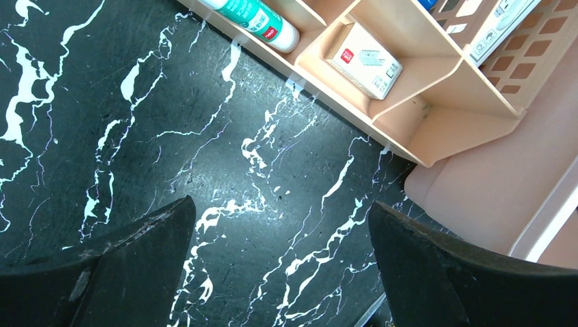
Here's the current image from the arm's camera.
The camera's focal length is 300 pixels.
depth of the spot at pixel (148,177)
I'd say 233 mm.

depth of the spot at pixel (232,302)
I'd say 295 mm.

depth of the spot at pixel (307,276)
I'd say 316 mm.

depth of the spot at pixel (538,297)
I'd say 49 mm.

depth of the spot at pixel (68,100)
I'd say 200 mm.

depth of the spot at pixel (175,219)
I'd say 122 mm.

